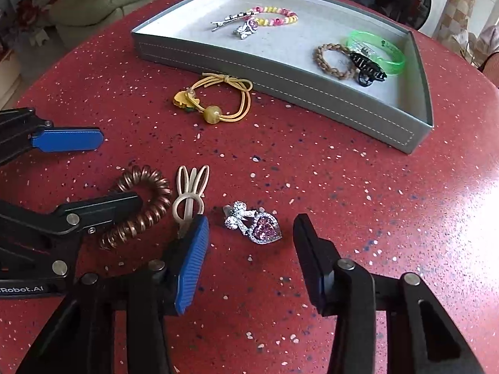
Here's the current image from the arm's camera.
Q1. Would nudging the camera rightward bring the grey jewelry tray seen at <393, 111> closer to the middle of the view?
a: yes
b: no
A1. a

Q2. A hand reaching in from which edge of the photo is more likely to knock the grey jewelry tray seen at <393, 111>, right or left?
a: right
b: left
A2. a

